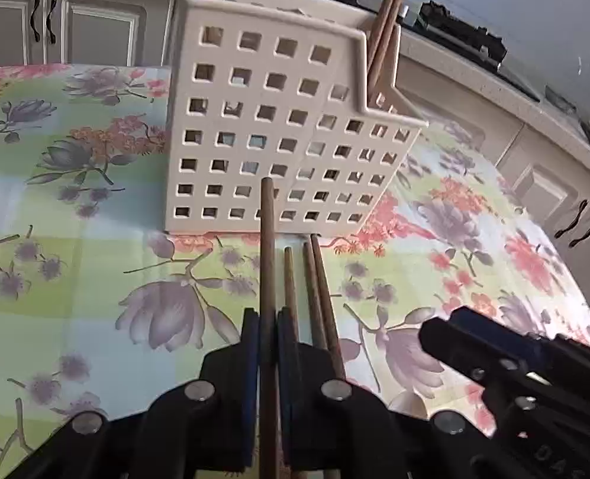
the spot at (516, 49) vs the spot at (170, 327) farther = spot at (516, 49)
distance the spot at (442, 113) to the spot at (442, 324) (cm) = 60.3
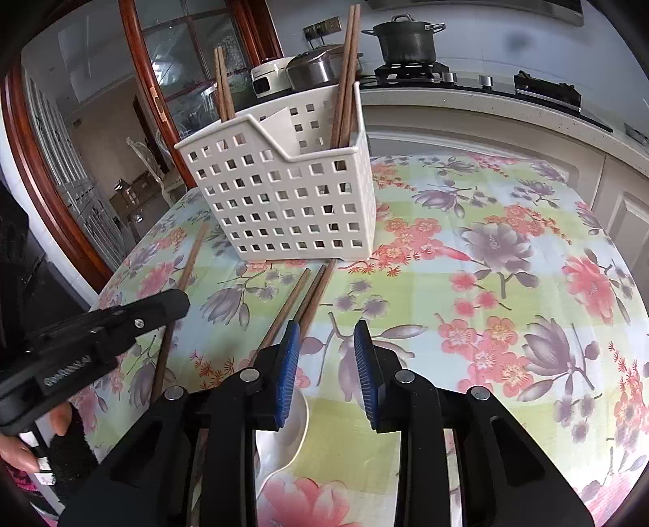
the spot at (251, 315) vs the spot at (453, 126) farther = spot at (453, 126)
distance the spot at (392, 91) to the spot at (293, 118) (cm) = 43.2
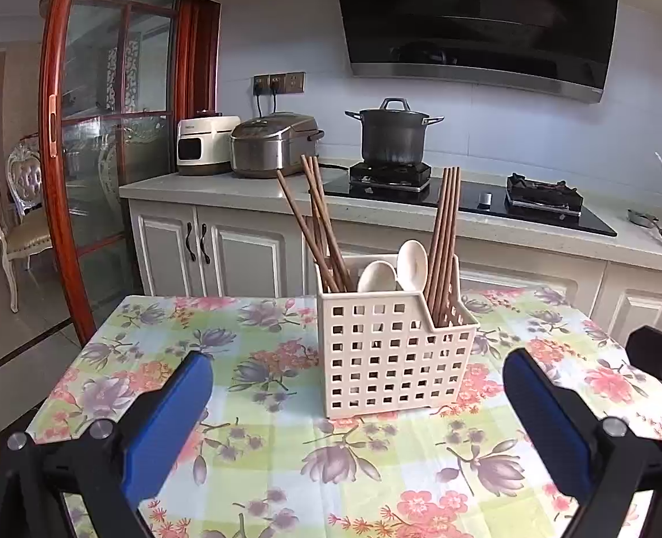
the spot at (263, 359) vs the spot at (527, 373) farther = spot at (263, 359)
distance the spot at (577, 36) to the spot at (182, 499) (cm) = 134.0
